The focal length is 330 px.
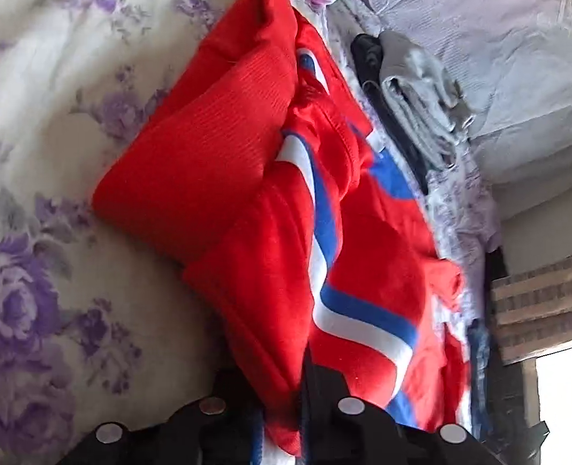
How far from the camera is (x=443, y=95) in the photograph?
51.4 cm

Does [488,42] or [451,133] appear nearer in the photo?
[451,133]

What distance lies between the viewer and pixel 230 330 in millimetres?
88

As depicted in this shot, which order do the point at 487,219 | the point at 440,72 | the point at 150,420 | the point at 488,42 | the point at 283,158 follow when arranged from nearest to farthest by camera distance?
the point at 150,420 → the point at 283,158 → the point at 440,72 → the point at 488,42 → the point at 487,219

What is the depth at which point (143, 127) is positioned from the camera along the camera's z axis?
0.100m

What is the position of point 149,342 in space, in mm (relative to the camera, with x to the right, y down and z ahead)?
(-37, 29, 79)

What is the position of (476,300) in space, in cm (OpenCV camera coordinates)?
(60.8, 20.1, 90.2)

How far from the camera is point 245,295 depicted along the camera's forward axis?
0.285 ft

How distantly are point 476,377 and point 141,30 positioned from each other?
0.826m

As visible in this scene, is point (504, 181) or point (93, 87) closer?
point (93, 87)

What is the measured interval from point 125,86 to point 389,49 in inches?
19.87

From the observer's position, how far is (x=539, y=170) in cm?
90.2

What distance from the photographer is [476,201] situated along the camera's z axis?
0.970 meters

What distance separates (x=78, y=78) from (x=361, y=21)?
2.406 feet

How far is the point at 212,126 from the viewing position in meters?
0.097

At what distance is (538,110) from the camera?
2.364ft

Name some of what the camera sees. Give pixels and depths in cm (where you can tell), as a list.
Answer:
- pillow [521, 29]
- red pants [258, 210]: 9.6 cm

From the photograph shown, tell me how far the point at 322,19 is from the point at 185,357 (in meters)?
0.421
